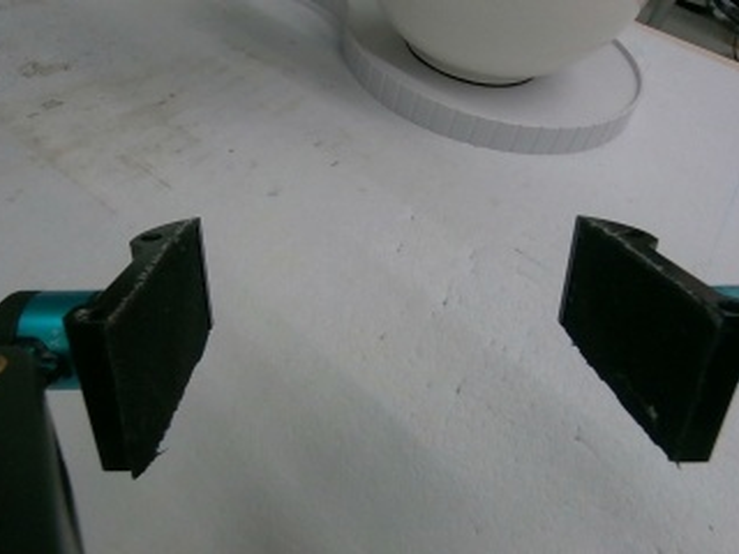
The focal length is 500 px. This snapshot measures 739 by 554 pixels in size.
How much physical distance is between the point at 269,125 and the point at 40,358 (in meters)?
0.169

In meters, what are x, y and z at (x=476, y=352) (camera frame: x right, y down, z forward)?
(0.035, 0.025, 0.166)

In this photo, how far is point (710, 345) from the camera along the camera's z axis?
0.078m

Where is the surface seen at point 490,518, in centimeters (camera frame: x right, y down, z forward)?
(3.2, 6.3, 13.3)

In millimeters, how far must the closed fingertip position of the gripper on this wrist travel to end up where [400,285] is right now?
67

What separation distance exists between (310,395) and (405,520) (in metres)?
0.042

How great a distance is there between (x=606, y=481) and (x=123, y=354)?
135 millimetres

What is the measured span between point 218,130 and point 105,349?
167mm

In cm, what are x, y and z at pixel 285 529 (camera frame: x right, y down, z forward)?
(-2.1, 6.3, 12.2)

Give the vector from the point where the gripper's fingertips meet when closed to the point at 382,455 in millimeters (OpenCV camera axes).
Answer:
(0, 41, 26)

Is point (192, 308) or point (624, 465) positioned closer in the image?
point (192, 308)

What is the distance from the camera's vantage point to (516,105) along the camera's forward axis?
244mm

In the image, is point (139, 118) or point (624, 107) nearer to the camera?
point (139, 118)

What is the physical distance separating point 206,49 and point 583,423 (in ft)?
0.791

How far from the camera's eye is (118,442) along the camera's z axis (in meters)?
0.073

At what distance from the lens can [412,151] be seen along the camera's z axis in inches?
9.05

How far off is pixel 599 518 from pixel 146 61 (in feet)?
0.862

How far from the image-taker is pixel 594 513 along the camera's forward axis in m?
0.139

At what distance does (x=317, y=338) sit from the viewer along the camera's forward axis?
0.159 m

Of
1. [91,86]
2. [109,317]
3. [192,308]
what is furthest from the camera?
[91,86]

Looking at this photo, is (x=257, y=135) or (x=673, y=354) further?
(x=257, y=135)

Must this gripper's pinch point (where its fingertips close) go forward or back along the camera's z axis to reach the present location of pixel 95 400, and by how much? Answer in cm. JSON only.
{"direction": "back", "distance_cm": 4.1}

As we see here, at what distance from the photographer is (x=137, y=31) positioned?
0.256 metres

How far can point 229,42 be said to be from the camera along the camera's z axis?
0.262 meters

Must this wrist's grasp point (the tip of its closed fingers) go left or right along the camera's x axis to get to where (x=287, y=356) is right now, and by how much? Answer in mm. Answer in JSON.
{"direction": "left", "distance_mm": 29}

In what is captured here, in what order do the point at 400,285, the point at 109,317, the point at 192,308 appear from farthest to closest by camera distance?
1. the point at 400,285
2. the point at 192,308
3. the point at 109,317

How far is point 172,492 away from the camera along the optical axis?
12.3 cm
